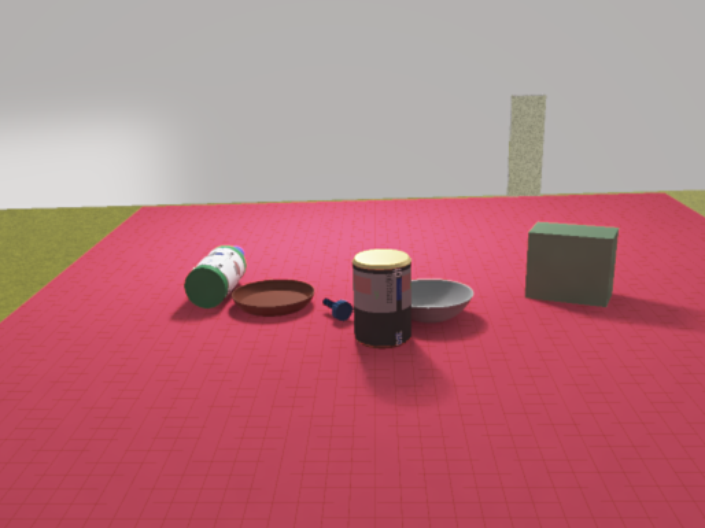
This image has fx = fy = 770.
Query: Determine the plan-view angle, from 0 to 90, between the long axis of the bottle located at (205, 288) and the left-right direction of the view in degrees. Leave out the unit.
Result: 82
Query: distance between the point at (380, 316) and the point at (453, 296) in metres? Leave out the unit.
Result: 0.180
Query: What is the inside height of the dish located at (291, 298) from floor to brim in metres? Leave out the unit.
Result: 0.015
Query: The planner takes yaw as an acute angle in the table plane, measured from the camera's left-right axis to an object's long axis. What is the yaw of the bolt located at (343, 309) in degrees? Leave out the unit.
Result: 57
